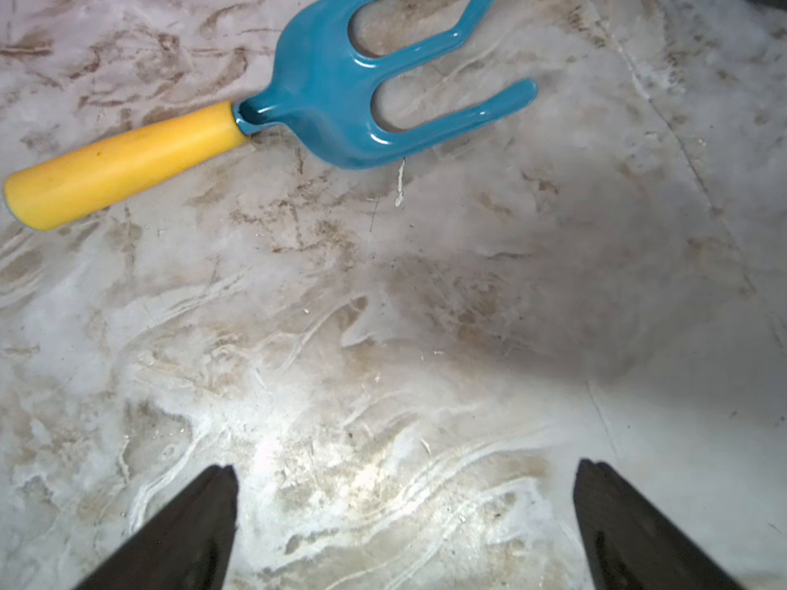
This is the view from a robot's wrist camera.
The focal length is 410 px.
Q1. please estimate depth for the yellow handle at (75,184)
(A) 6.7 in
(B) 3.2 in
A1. (A) 6.7 in

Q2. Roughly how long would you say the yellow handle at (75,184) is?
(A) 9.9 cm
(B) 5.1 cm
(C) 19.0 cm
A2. (A) 9.9 cm

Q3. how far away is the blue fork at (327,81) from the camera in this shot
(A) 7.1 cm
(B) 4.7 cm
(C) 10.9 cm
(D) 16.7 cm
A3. (D) 16.7 cm

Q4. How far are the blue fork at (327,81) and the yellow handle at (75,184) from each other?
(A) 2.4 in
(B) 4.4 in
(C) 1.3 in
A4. (B) 4.4 in

